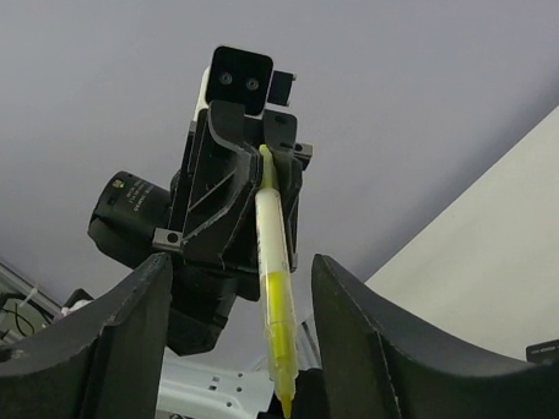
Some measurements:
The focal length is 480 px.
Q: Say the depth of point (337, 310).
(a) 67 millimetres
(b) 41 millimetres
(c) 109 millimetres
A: (c)
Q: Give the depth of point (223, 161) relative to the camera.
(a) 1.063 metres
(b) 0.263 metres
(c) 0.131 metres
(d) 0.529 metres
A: (b)
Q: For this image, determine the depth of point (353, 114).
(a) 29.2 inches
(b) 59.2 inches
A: (a)
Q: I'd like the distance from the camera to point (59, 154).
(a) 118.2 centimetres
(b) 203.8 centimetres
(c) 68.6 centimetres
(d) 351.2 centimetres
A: (c)
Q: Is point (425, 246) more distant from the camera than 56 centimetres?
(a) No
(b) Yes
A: (b)
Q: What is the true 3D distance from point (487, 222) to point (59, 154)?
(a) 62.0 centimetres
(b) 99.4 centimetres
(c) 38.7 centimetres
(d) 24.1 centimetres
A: (a)
